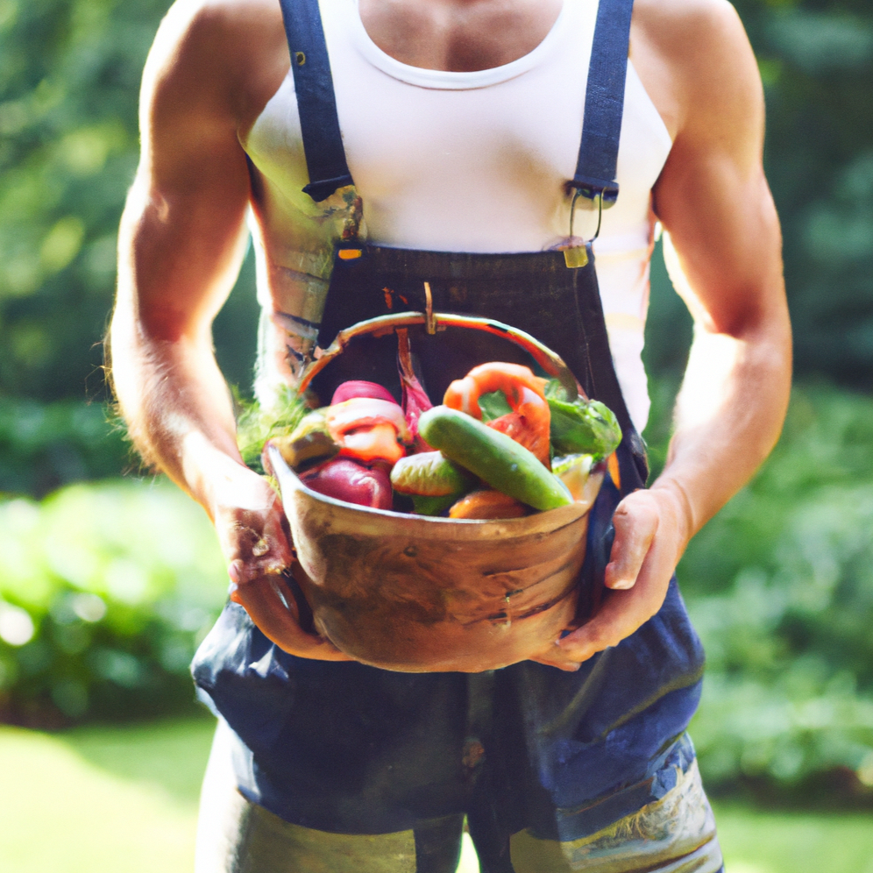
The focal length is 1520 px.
The Euclidean distance from the cucumber seen at (492,457) to the basket handle seen at (443,322) measures 0.2 metres.
The Euclidean distance from the green pepper seen at (580,424) to pixel (521,692) measures 0.3 metres.
The Euclidean distance from pixel (564,530) to pixel (363,184) measures 0.4 metres.
The green pepper seen at (580,424) is at a depth of 1.3 metres.
The distance between the lens and the cucumber seen at (492,457) is 1.2 metres.
